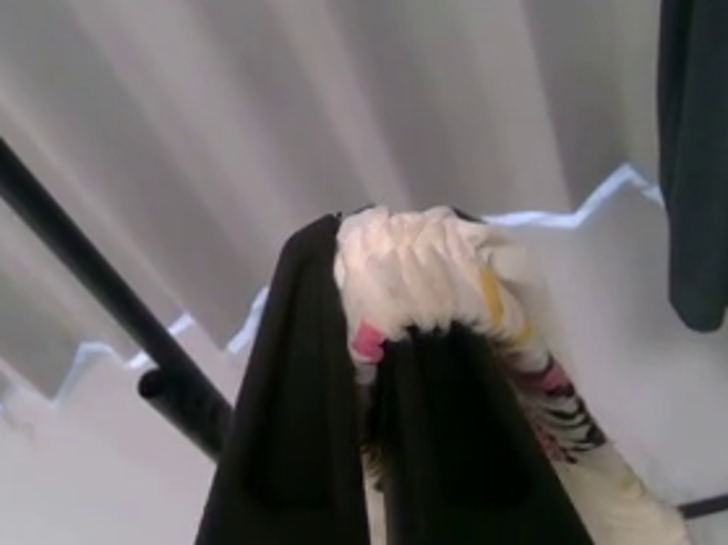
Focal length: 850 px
sensor-to-point at (549, 84) distance (metres) = 1.23
range to the point at (353, 14) (metres) = 1.09
the point at (478, 14) depth from viewpoint (metres) = 1.14
the point at (350, 136) distance from lens (metres) = 1.27
depth at the point at (82, 173) (metres) = 1.21
spatial distance the point at (353, 14) to the point at (350, 136) (metres) = 0.22
the point at (311, 157) z distance from camera (metres) = 1.29
